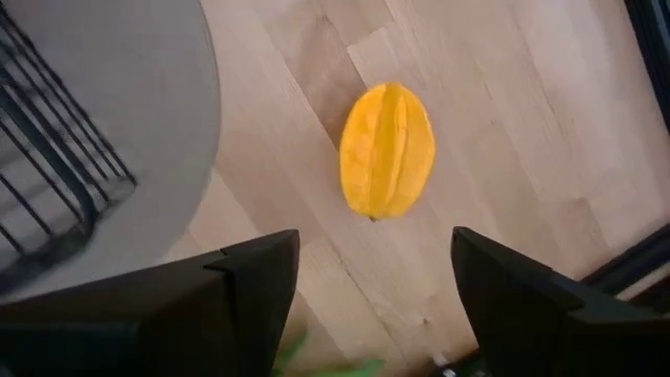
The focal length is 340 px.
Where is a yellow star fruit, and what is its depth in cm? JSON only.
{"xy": [387, 149], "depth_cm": 23.5}
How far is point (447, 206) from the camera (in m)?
0.313
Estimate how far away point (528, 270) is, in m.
0.070
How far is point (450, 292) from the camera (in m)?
0.331
